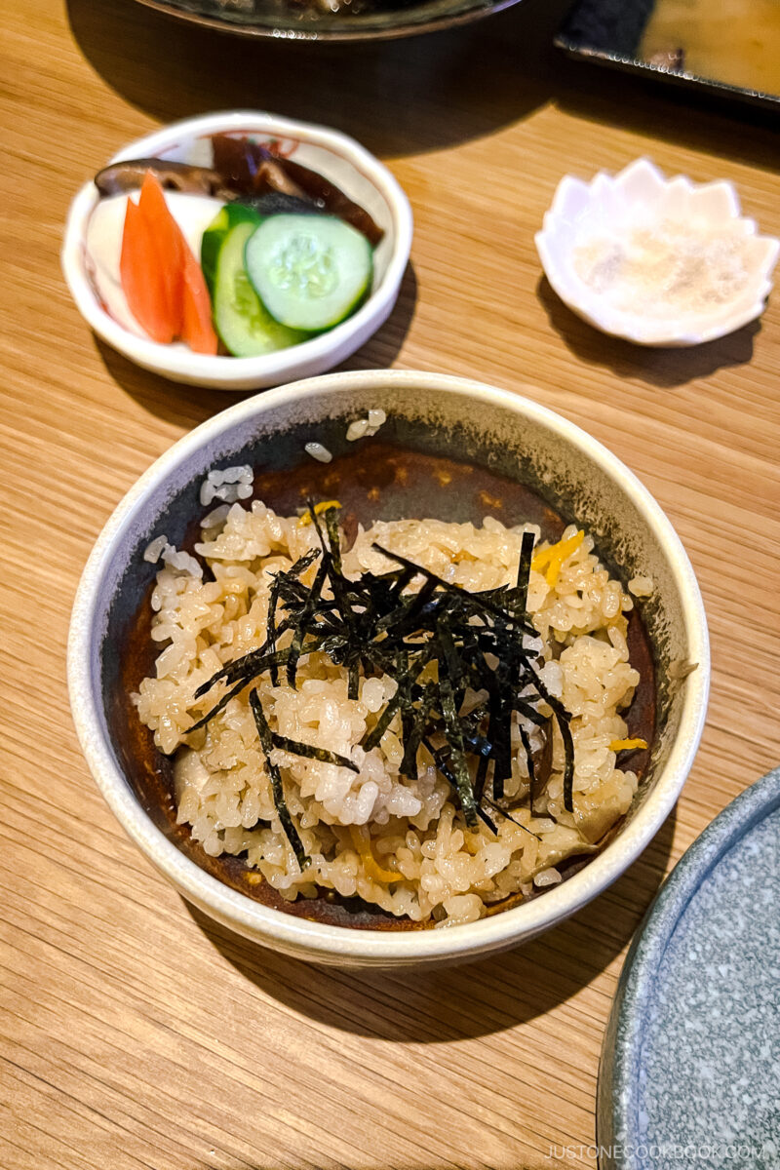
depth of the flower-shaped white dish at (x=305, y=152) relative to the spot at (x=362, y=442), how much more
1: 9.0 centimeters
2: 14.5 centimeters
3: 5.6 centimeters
3
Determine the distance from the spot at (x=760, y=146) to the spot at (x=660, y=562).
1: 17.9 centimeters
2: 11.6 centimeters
1
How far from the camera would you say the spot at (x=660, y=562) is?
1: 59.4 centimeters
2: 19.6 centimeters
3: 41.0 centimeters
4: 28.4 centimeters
2
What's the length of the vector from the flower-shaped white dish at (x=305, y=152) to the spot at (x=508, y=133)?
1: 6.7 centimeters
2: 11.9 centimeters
1
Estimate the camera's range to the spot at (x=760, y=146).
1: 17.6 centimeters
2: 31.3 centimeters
2
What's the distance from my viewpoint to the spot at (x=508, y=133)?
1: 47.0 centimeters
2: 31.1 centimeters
2
